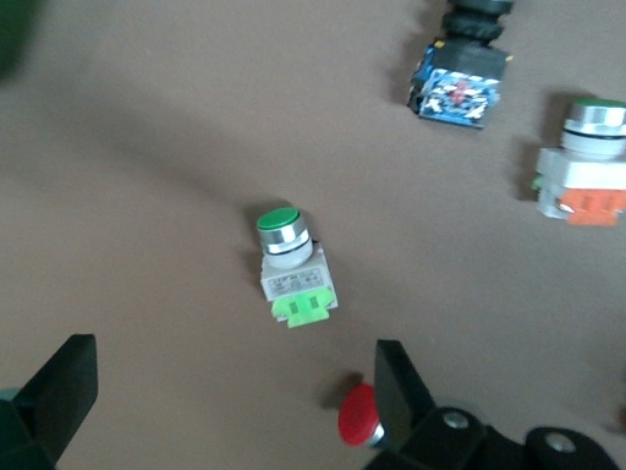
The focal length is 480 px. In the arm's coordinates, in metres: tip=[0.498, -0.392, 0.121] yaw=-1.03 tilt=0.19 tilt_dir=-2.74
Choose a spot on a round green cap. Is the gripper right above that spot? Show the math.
Round green cap: pixel (278, 218)
Spot straight below the gripper: (254, 235)
Error right in the picture ≈ 0.014 m
Error up in the picture ≈ 0.016 m
Picture right, in the arm's axes = (cos(yaw), sin(yaw)) = (cos(-1.03), sin(-1.03)) = (0.515, -0.857)
Picture up, in the arm's axes = (-sin(yaw), cos(yaw)) = (0.857, 0.515)
Move = error right · picture right + error up · picture up = 0.014 · (0.515, -0.857) + 0.016 · (0.857, 0.515) = (0.021, -0.004) m
Target = tip + move = (0.498, -0.392) + (0.021, -0.004) = (0.519, -0.396) m
Length of the move = √(0.021² + (-0.004)²) = 0.021 m
Lined up (within 0.02 m)? 0.021 ≥ 0.02, so no
